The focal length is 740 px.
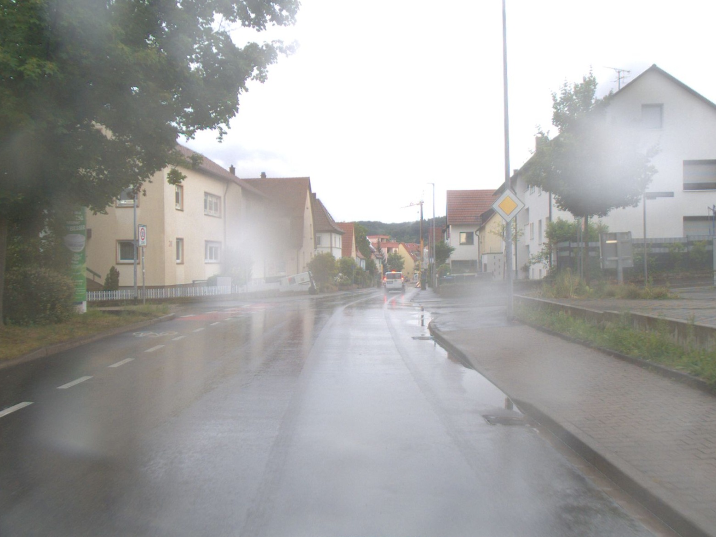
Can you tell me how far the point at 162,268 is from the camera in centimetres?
3819

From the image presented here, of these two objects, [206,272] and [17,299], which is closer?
[17,299]

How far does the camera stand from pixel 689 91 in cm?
3714

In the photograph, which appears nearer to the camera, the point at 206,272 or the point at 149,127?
the point at 149,127

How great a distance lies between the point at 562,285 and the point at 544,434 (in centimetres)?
1461

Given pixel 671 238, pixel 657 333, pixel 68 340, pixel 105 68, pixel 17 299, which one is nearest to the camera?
pixel 657 333

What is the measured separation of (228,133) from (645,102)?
25.9 metres

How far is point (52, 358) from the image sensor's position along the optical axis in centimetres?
1206

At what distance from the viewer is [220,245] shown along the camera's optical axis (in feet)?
159

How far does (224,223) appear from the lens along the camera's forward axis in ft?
161

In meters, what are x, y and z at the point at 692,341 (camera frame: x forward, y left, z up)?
(9.71, -4.35, -0.91)

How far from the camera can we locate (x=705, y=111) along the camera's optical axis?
37.1 m

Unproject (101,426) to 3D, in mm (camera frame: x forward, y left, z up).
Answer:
(7109, 2462, -1445)

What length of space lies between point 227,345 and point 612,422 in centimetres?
4470

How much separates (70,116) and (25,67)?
6.68ft

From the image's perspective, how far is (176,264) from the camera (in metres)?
39.7

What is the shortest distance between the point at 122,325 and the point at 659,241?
950 inches

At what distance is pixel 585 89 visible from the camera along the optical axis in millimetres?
20294

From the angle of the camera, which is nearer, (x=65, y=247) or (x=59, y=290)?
(x=59, y=290)

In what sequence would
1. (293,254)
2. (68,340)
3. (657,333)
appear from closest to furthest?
(657,333)
(68,340)
(293,254)

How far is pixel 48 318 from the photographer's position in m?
16.3

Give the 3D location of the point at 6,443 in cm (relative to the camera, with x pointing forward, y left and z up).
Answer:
(1348, 639, -303)

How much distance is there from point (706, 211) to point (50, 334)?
108 feet
